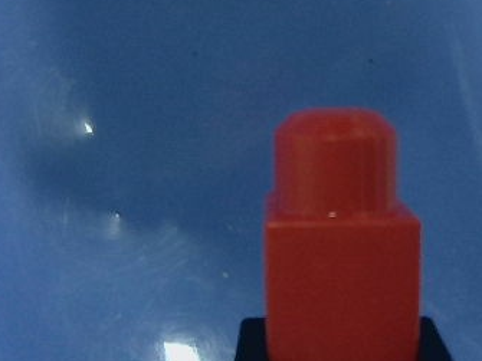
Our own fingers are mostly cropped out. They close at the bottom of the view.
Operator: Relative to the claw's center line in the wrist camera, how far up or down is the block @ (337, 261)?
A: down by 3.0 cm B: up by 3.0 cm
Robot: B
